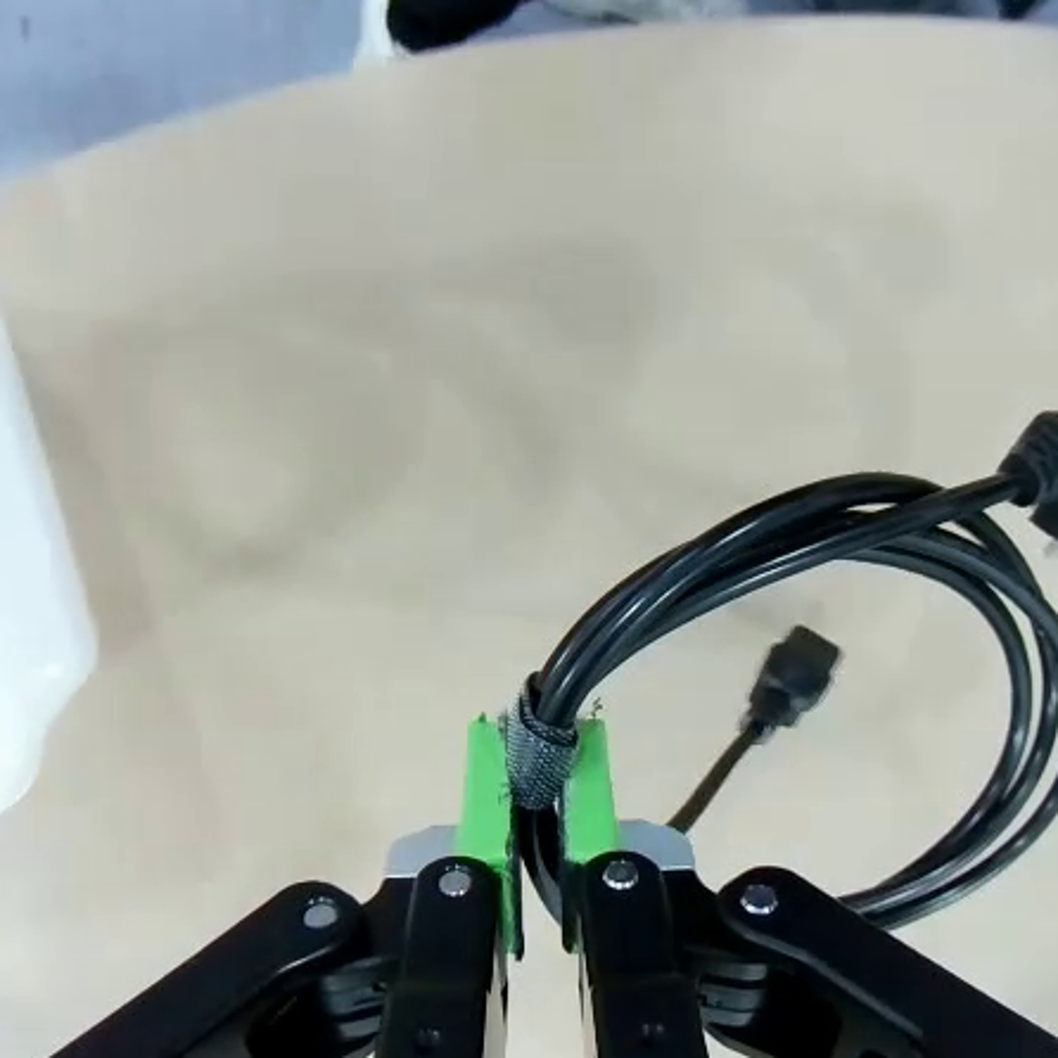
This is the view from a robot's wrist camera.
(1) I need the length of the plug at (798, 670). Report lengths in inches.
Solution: Somewhere around 1.9 in.
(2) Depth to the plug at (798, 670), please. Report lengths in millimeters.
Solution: Close to 323 mm.
